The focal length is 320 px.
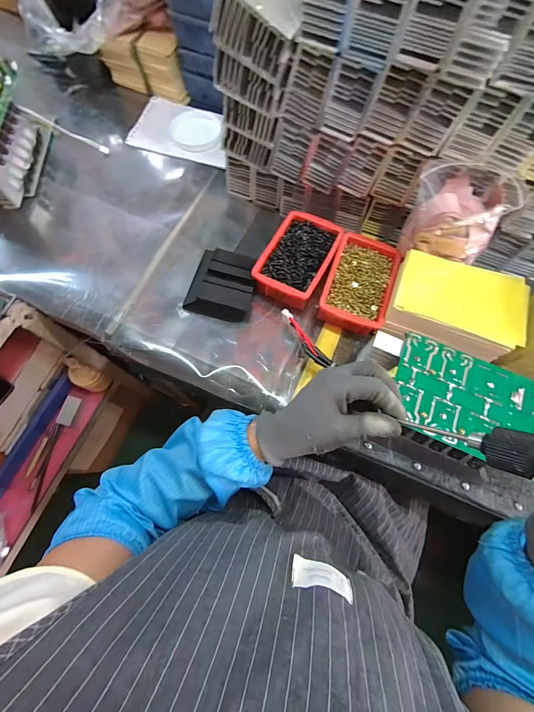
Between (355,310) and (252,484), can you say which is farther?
(355,310)

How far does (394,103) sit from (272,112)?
14.8 cm

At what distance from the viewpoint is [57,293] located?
510 millimetres

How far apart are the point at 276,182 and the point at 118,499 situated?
0.520 m

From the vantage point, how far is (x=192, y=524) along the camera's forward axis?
335 mm

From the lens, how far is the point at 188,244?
553mm

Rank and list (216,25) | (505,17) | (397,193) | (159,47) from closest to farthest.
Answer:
1. (505,17)
2. (216,25)
3. (397,193)
4. (159,47)

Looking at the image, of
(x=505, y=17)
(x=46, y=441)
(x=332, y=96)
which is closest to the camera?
(x=505, y=17)

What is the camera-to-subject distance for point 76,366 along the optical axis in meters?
0.770

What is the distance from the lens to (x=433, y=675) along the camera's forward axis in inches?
9.07

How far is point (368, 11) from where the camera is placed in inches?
11.60

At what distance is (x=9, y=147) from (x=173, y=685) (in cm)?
75.4

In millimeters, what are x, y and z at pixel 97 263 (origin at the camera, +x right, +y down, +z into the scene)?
(-283, -154, 529)

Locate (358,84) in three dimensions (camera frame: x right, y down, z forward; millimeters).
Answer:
(103, -304, 356)

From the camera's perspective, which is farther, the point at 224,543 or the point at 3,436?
the point at 3,436

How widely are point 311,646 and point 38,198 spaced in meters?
0.761

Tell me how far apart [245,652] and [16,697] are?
0.121 m

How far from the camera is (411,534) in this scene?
1.850 feet

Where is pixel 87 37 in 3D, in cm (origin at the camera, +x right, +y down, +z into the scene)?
(-30.1, -53.3, 53.2)

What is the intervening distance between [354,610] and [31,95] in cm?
113.8

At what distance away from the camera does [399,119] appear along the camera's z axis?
1.232ft

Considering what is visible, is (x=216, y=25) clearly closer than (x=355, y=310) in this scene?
Yes

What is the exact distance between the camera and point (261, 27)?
315 mm
